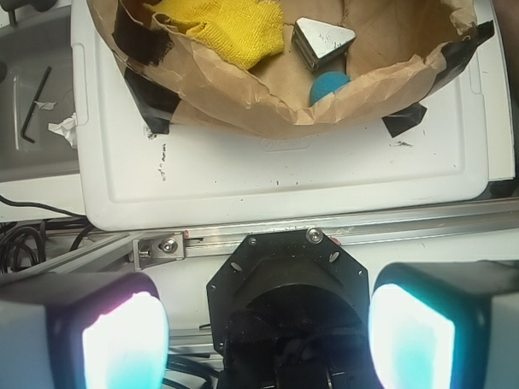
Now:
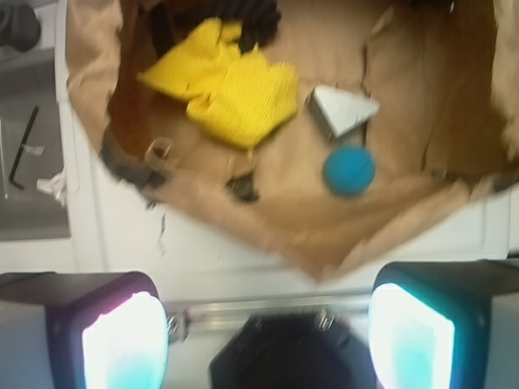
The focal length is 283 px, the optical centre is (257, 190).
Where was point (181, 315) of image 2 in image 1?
[180, 235]
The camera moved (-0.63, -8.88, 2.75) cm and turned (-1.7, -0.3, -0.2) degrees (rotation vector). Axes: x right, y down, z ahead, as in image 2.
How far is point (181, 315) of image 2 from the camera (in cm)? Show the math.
Same point in image 1: (180, 235)
Lens distortion: small
With the camera's turn undone = (180, 235) rotated by (1.7, 0.3, 0.2) degrees = (182, 226)
Parallax in y = 226 - 315 = -89 px
Pixels from centre = 226 - 190 = 36 px
Depth = (focal length × move down - pixels from centre × move ahead) / parallax = (283 × (-8.88) - 36 × 2.75) / (-89) = (-2513.04 - 99) / (-89) = -2612.04 / (-89) = 29.3 cm
